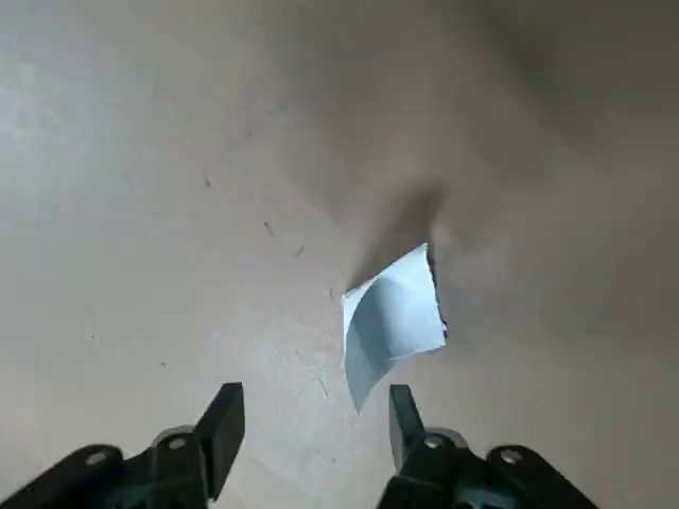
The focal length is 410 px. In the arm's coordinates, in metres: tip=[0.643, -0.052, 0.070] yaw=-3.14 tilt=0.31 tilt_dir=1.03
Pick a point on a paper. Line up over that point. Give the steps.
Paper: at (395, 315)
Where the gripper would land: (342, 325)
Error right in the picture ≈ 0.026 m
Error up in the picture ≈ 0.003 m
Picture right, in the arm's axes = (cos(yaw), sin(yaw)) = (cos(-3.14), sin(-3.14)) = (-1.000, -0.002)
Picture up, in the arm's axes = (-sin(yaw), cos(yaw)) = (0.002, -1.000)
Move = error right × picture right + error up × picture up = 0.026 × (-1.000, -0.002) + 0.003 × (0.002, -1.000) = (-0.026, -0.003) m
Goal = tip + move = (0.643, -0.052) + (-0.026, -0.003) = (0.617, -0.055) m
Distance to move = √((-0.026)² + (-0.003)²) = 0.026 m
Already lined up (within 0.02 m)? 0.026 ≥ 0.02, so no
